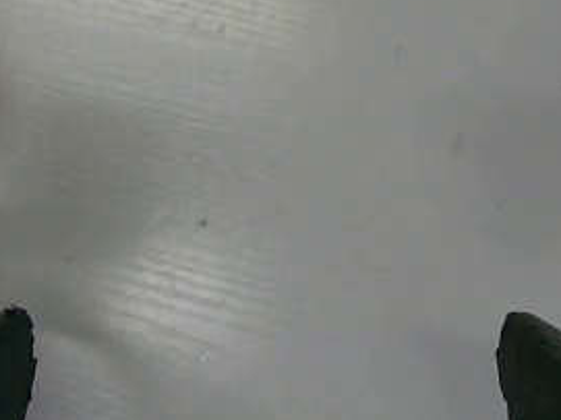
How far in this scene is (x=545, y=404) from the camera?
0.394 feet

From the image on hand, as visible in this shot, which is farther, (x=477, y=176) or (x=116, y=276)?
(x=116, y=276)

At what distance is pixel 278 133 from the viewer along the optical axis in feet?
0.949

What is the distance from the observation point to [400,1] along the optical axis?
10.77 inches

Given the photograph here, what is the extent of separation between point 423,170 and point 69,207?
13.5cm

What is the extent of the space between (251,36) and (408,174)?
7.4 cm

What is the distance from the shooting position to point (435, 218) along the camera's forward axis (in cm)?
27.8

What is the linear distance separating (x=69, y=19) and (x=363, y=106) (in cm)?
11.6

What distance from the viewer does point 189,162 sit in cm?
29.9

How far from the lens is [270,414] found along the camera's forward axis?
0.302 m

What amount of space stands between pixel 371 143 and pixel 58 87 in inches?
4.76

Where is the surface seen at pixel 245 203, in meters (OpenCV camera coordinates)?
(-0.013, -0.002, 0.295)

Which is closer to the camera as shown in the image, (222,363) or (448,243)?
(448,243)

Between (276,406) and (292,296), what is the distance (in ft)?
0.139

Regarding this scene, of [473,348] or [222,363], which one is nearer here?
[473,348]

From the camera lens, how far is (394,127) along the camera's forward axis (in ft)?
0.913

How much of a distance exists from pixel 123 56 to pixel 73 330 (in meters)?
0.108

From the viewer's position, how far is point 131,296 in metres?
0.311

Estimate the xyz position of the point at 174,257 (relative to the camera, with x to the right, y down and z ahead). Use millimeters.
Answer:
(-39, 18, 305)

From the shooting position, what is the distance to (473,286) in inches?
10.90

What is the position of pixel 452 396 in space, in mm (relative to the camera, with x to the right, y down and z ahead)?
(60, 65, 283)
